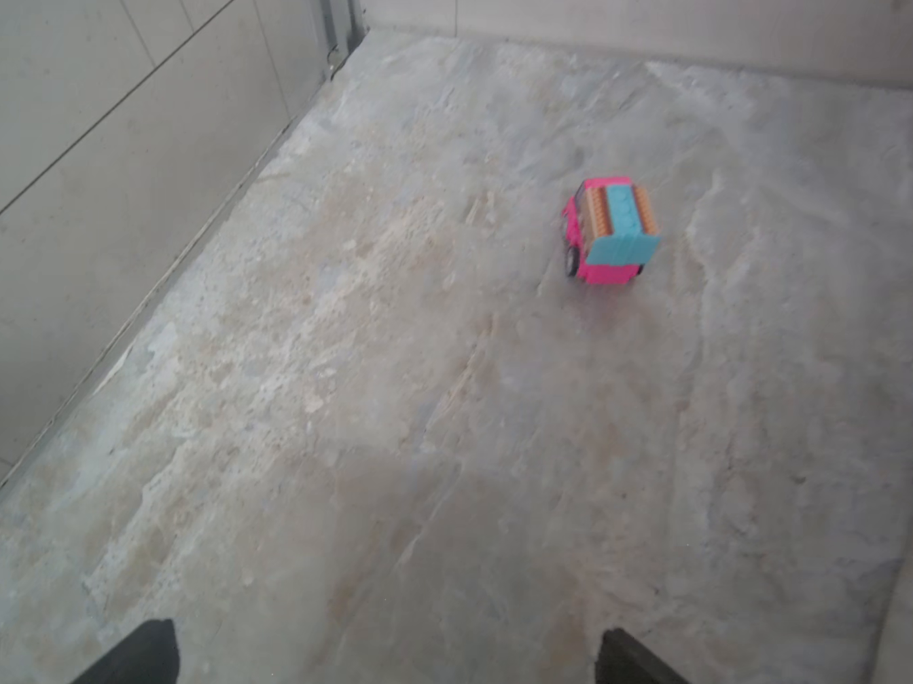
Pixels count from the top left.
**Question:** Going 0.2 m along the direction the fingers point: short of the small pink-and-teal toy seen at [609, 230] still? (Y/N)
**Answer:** N

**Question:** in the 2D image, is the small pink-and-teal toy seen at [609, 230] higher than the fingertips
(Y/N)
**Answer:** Y

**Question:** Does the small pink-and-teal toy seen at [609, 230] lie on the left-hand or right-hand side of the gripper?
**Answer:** Right

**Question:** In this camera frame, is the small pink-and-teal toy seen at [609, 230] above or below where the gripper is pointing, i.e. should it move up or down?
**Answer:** Up

